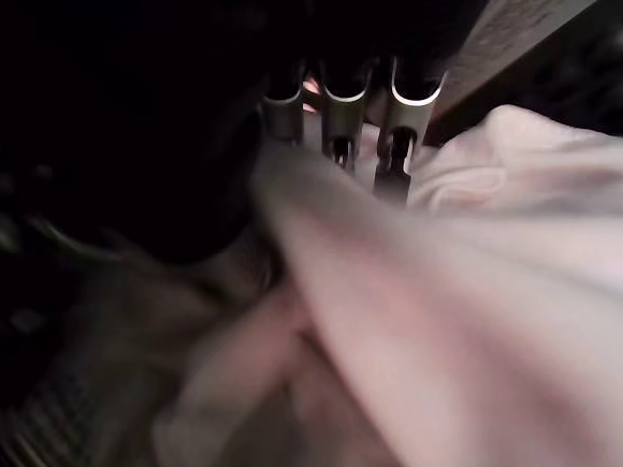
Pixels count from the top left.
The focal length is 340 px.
0.079 m — is the point at (280,181) closer than that to the camera?
nope
Along the viewing direction, how far away is the point at (47,235)? I need it in m. Reply in plain English.
The point at (47,235) sits about 0.115 m away.
What's the distance to the point at (77,256) from the camera position? I need it in m. Reply in plain English.
The point at (77,256) sits about 0.112 m away.
What depth does the camera see the point at (436,83) at? I need it in m. Reply in plain English.
The depth is 0.090 m.
For the log: distance between the point at (436,83) and the point at (77,256)? I need it in m. Reply in plain English.
Close to 0.122 m.
What distance is the point at (449,54) from the camera at? I need it in m. Reply in plain English.
0.076 m from the camera.
